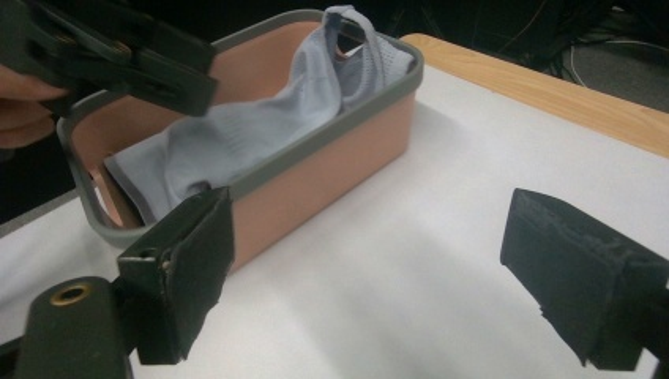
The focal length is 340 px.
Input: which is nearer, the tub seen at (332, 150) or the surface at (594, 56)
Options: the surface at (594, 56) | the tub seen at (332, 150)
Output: the tub seen at (332, 150)
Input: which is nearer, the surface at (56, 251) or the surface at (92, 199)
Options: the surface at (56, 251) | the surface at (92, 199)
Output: the surface at (92, 199)
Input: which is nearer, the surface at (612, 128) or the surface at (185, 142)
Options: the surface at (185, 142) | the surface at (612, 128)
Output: the surface at (185, 142)
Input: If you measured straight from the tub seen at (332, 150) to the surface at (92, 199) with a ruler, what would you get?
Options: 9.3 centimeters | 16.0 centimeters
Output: 16.0 centimeters
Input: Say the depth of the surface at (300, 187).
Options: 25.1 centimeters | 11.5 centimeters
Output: 25.1 centimeters
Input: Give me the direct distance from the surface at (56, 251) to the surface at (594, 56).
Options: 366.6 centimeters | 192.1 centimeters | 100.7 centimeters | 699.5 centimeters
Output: 192.1 centimeters
